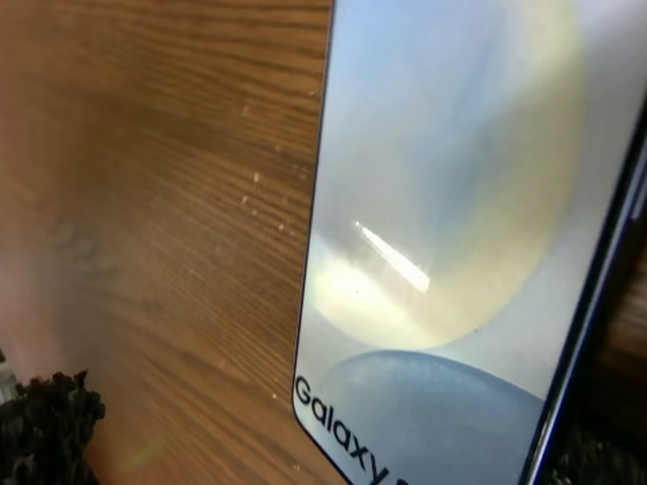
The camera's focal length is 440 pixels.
<question>Does reaching the phone at (498, 99) mean moving the hand left or right?</question>
<answer>Right</answer>
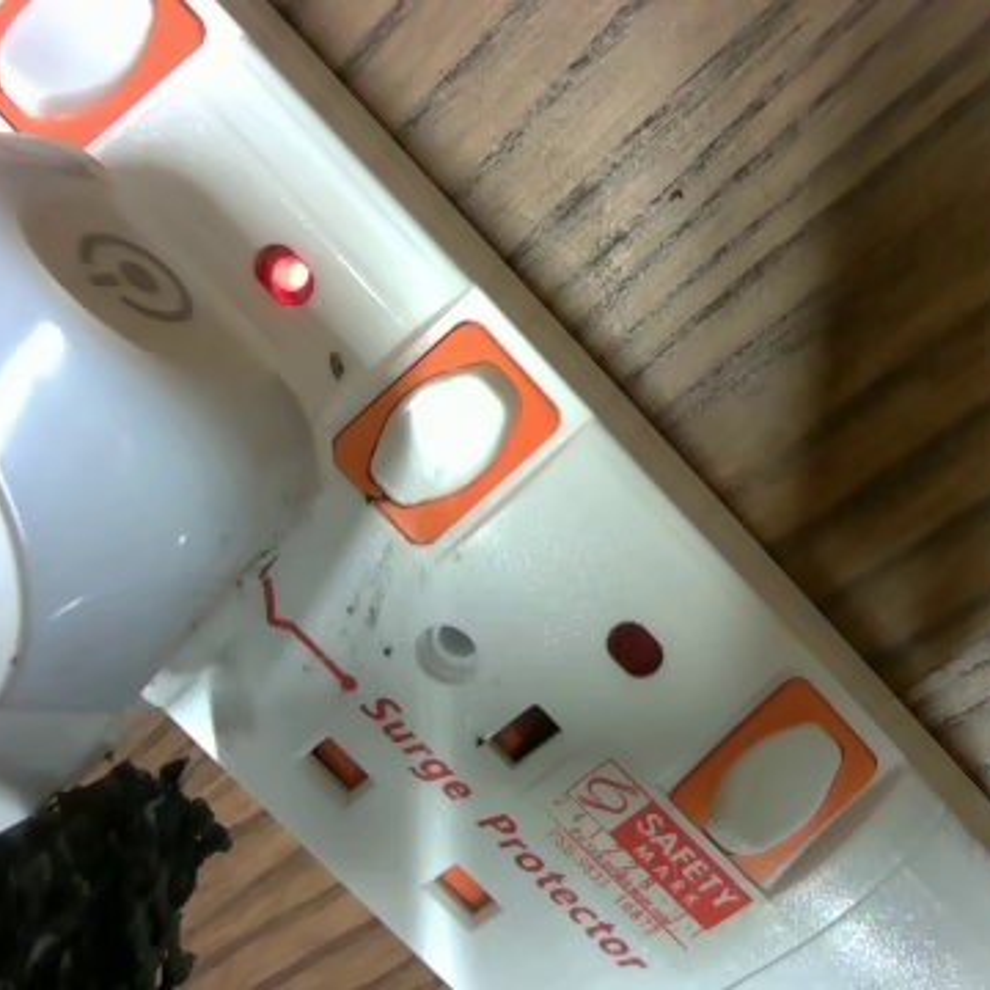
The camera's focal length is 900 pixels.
<question>Does reaching the orange-framed switch at (471, 356) mean moving the hand left or right?</question>
<answer>Left</answer>
